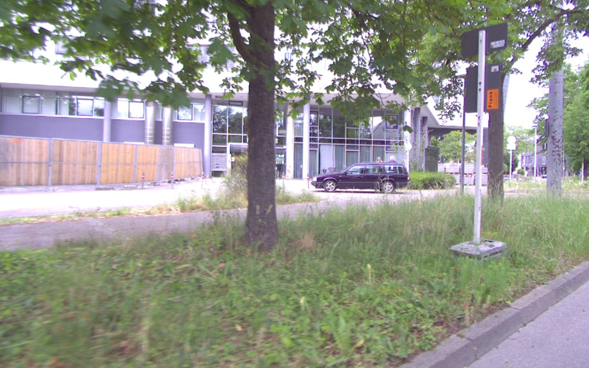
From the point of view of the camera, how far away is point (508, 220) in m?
6.76

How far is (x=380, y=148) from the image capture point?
35217 millimetres

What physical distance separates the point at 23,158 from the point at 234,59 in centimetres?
1658

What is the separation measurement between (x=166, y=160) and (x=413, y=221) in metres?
18.7

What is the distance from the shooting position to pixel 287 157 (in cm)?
3306

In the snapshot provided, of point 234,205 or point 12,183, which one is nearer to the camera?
point 234,205

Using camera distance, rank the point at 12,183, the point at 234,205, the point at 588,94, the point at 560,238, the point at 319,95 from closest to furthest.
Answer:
the point at 234,205 → the point at 560,238 → the point at 319,95 → the point at 12,183 → the point at 588,94

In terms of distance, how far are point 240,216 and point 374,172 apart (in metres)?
15.7

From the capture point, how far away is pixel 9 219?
8.47 metres

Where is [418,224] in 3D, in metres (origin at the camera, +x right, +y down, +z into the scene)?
(2.07, 0.65, 6.60)

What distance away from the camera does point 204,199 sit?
10.9 m

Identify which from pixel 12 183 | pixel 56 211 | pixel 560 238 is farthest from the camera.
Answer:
pixel 12 183

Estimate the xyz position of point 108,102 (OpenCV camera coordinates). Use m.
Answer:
(-1.25, -0.53, 2.62)

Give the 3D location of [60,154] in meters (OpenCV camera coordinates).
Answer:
(-10.13, -1.21, 17.00)

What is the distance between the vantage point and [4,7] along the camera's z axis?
7.29ft

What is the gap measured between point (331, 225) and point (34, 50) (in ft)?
16.2

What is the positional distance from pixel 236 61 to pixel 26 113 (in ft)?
108

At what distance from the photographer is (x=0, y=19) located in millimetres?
2168

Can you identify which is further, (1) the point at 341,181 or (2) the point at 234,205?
(1) the point at 341,181

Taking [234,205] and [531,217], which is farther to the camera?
[531,217]

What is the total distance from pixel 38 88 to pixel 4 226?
26.6 m

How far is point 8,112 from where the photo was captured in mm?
29449

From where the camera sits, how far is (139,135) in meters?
30.9
